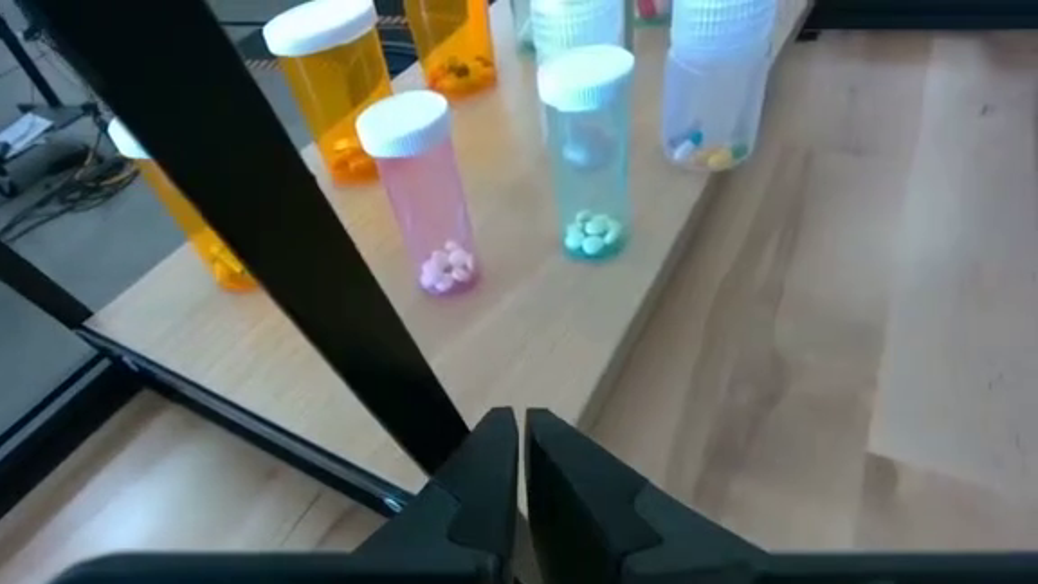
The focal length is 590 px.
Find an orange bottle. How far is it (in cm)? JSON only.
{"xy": [323, 42], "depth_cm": 24.2}
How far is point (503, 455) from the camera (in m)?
0.083
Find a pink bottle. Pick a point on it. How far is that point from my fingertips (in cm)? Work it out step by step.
Where the fingertips would meet: at (520, 431), depth ≈ 11.0 cm
Pink bottle: at (435, 235), depth ≈ 19.9 cm
Ahead = object depth − fingertip depth = 19.9 − 11.0 = 8.9 cm
Right of the fingertips ≈ -2.1 cm
Down from the fingertips ≈ -5.1 cm
Total distance = √(ahead² + right² + down²) = √(8.9² + (-2.1)² + (-5.1)²) = 10.5 cm
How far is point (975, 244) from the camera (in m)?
0.227
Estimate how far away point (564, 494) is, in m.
0.073
